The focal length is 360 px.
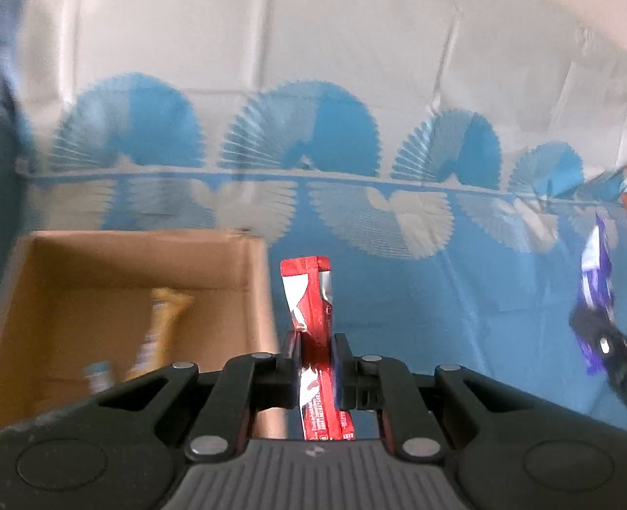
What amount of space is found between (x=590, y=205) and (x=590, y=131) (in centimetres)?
21.8

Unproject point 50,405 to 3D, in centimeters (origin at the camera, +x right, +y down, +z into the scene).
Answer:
(-29.8, 17.1, 30.2)

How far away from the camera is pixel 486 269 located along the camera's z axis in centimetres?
58.0

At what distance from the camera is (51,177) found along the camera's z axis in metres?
0.485

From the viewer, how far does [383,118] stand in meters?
0.584

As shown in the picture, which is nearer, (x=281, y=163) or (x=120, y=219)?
(x=120, y=219)

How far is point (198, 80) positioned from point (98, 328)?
38.2cm

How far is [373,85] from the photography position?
54.9 cm

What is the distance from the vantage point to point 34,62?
0.388 metres

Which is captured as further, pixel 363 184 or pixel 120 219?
pixel 363 184

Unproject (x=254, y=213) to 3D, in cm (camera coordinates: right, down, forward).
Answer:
(-9.4, -6.6, 56.6)

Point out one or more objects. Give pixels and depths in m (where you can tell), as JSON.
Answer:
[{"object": "red snack packet", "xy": [310, 302], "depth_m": 0.155}, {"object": "yellow snack bar", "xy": [159, 331], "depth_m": 0.373}, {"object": "open cardboard box", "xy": [249, 277]}, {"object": "purple packet", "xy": [597, 268], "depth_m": 0.194}, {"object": "small blue-topped packet", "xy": [98, 373], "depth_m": 0.337}]

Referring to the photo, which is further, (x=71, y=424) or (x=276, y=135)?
(x=276, y=135)

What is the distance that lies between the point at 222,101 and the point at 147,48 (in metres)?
0.152

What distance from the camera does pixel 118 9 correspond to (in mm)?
392

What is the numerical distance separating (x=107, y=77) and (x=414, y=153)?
0.547m

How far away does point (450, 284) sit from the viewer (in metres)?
0.547

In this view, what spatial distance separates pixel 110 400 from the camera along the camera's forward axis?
0.072m
